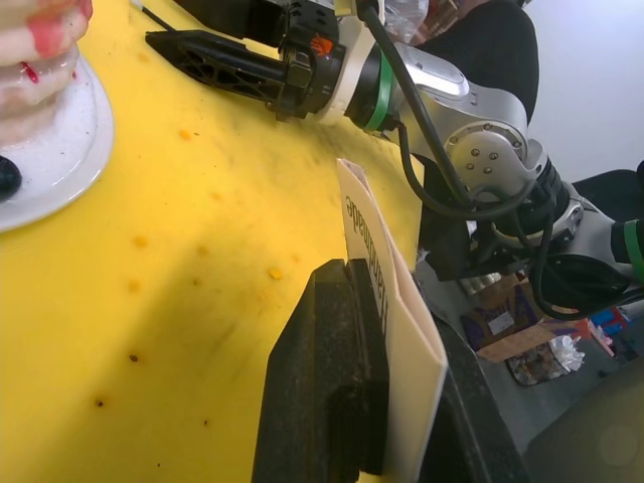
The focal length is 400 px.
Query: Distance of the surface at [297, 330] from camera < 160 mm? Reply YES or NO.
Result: YES.
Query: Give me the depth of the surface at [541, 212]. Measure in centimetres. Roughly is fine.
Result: Roughly 29 cm.
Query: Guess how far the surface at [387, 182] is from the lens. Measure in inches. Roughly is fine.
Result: Roughly 11 in.
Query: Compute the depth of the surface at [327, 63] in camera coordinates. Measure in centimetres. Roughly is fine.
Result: Roughly 22 cm.
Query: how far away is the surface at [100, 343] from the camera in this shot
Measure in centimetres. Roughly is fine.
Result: Roughly 11 cm.
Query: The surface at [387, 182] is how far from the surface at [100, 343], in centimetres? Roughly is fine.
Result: Roughly 22 cm.
